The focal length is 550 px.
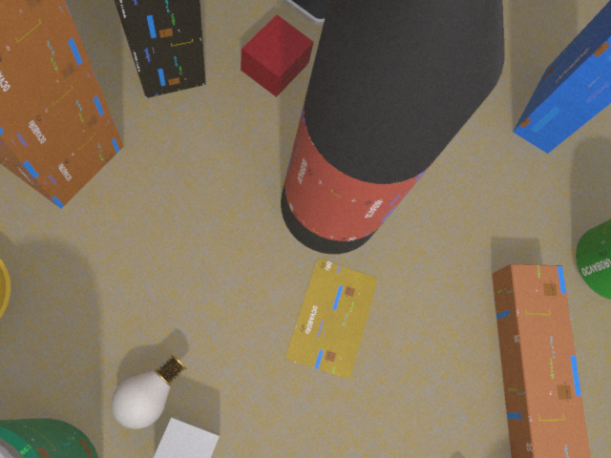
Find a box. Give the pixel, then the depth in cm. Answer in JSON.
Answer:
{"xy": [603, 65], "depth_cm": 40.9}

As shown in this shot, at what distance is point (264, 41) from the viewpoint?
48.2cm

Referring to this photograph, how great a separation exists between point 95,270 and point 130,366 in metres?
0.079

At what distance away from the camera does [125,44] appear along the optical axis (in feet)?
1.638

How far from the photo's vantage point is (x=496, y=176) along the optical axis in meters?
0.509

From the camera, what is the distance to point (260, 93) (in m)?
0.502

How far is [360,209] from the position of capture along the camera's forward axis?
0.358 m

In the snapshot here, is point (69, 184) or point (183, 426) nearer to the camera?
point (183, 426)

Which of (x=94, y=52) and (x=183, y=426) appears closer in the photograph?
(x=183, y=426)

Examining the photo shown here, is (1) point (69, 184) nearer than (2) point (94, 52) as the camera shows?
Yes

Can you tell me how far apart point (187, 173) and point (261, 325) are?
142 mm

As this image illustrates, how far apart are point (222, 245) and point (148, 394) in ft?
0.424

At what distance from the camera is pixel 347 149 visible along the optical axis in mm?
292

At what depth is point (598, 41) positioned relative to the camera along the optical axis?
0.413 m

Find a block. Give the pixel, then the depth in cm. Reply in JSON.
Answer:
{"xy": [276, 55], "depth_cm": 47.9}

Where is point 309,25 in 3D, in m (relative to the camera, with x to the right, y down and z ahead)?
(0.004, -0.196, 0.532)

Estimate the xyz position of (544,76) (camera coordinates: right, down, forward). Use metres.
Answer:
(0.236, -0.150, 0.537)

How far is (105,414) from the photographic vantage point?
0.405 m

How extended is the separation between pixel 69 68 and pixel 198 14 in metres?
0.109
